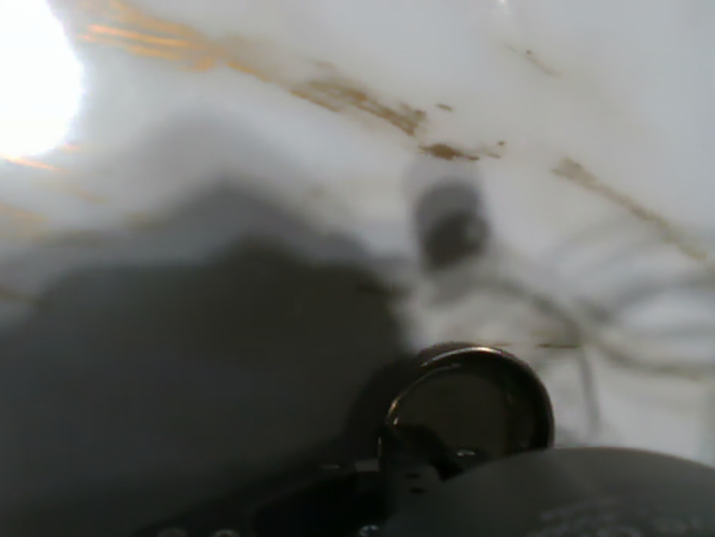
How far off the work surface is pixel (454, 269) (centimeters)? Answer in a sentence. Its height is 0.0 cm.
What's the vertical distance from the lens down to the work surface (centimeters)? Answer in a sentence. It's 19.1 cm up.
